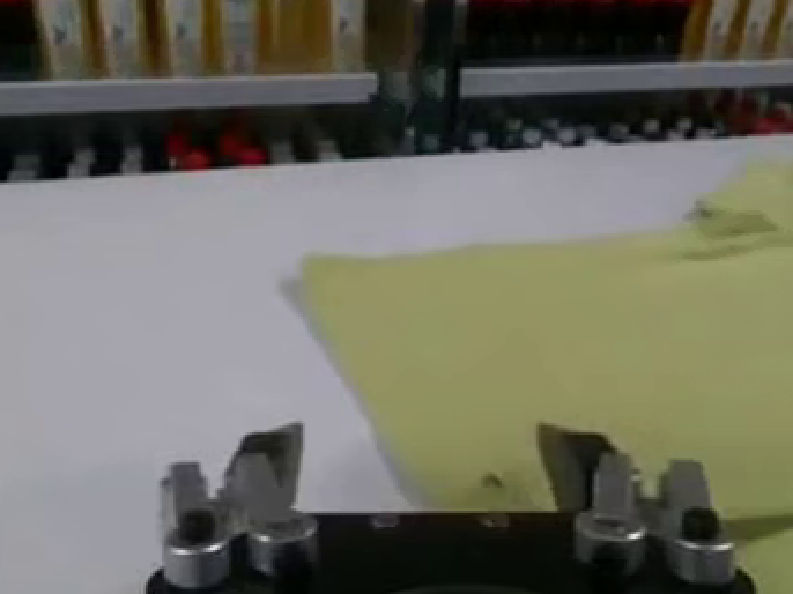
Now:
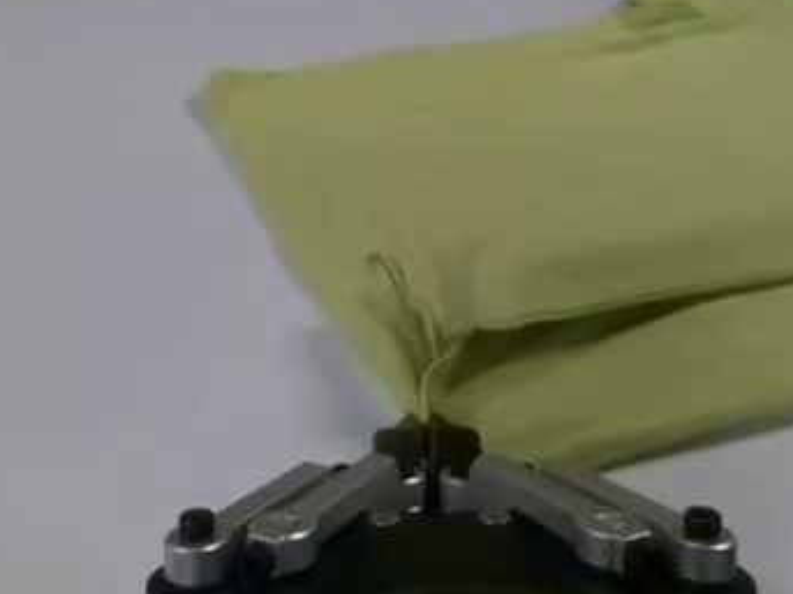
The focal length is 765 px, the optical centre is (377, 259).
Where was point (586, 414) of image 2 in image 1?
out of view
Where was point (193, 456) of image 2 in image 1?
out of view
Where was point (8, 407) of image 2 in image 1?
out of view
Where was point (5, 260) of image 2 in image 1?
out of view
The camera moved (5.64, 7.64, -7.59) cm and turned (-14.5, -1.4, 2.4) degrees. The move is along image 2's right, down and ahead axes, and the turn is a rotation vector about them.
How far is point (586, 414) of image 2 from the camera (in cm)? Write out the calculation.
In image 1: out of view, so can't triangulate
Estimated depth ≈ 25.9 cm
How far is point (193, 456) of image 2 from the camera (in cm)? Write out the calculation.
In image 1: out of view, so can't triangulate
Estimated depth ≈ 22.9 cm
